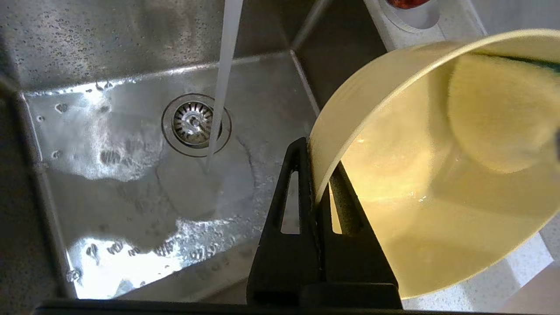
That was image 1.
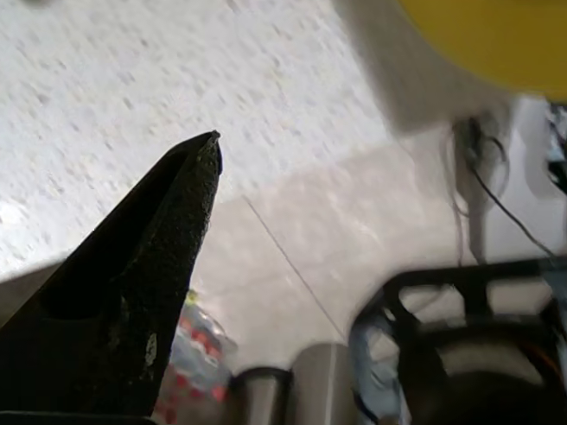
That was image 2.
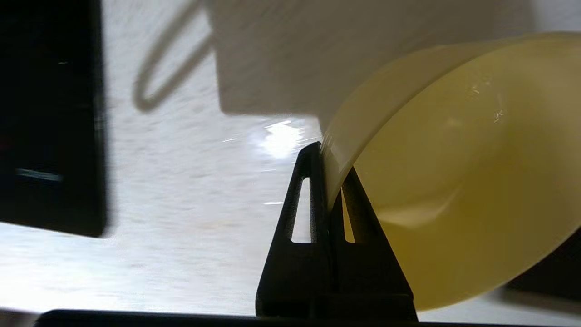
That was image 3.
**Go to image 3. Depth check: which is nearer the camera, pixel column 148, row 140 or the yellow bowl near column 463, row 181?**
yellow bowl near column 463, row 181

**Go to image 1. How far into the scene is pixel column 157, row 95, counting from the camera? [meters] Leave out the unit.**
0.49

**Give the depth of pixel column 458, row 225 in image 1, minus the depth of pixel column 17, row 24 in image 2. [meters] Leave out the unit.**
-0.08

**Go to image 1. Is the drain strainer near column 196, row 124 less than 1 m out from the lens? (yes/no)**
Yes.

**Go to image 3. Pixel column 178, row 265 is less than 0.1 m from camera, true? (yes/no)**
No.

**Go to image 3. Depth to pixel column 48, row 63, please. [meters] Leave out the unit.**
0.17

